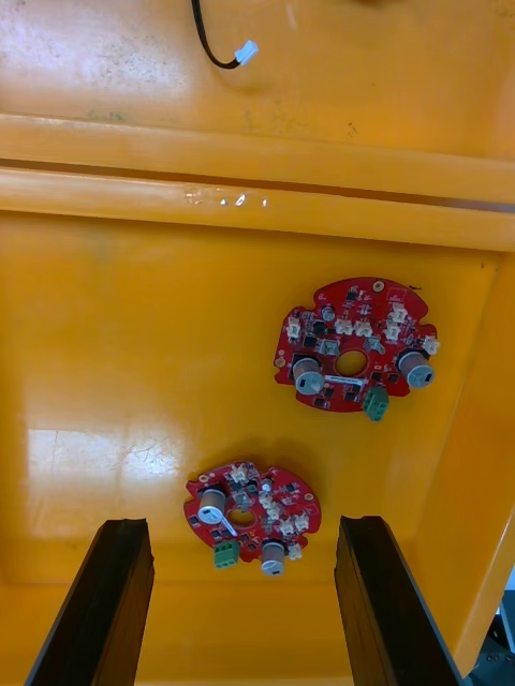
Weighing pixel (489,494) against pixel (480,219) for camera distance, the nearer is pixel (480,219).
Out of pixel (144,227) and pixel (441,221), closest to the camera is pixel (441,221).
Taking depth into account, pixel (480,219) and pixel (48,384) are 9.4 inches apart.
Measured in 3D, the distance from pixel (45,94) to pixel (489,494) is 12.4 inches.
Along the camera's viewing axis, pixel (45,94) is 7.8 inches out.
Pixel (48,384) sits 9.8 inches from the camera.
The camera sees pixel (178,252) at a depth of 8.9 inches.
